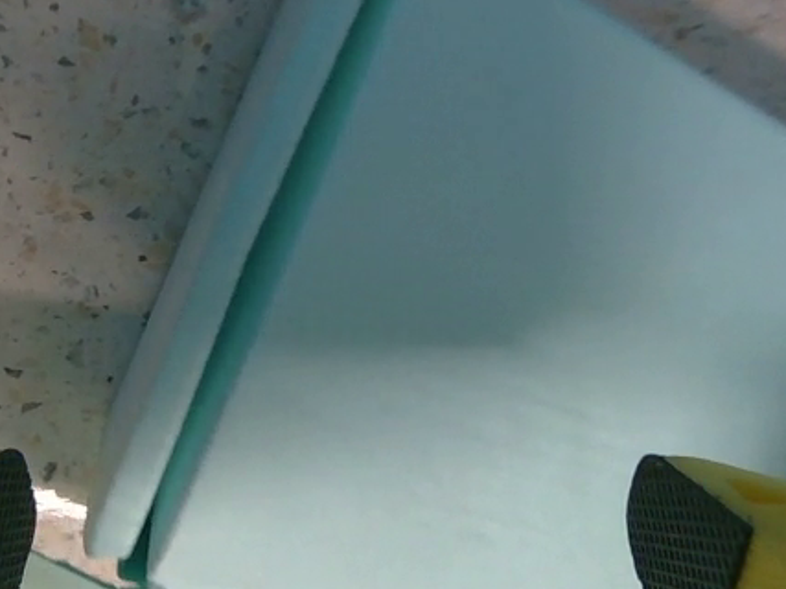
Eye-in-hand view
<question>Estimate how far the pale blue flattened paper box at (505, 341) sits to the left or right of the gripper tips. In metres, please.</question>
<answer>0.028 metres to the right</answer>
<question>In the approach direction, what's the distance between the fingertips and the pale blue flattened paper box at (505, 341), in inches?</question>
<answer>1.1 inches</answer>
